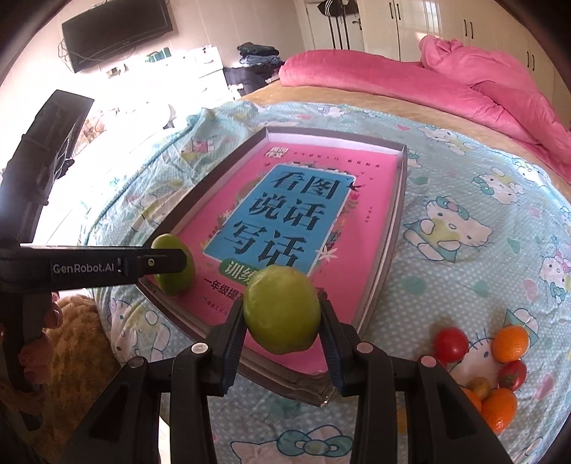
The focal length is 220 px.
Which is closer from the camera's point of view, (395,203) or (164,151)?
(395,203)

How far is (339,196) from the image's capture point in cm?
23.4

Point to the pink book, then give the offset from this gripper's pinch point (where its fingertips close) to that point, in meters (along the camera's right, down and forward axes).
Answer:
(285, 228), offset (0.001, -0.058, 0.089)

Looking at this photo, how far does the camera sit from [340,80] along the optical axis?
533 millimetres

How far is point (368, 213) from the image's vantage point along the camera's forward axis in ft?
0.693

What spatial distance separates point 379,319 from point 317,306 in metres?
0.082

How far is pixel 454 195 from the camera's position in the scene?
0.708ft

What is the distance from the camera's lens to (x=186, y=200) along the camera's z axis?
0.797 ft

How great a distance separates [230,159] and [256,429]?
311 millimetres

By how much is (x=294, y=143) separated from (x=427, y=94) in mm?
501

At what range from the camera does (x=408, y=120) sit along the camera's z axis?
347 millimetres

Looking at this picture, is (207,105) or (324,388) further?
(207,105)

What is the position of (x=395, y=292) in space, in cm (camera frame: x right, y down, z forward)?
(9.4, 3.6, 16.4)

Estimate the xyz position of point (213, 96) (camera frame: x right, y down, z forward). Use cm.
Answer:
(-46.9, -103.0, 115.1)

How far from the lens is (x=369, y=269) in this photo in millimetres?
176

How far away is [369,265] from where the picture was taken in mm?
178

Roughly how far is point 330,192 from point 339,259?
9.1 cm

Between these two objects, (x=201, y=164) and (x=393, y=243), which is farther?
(x=201, y=164)
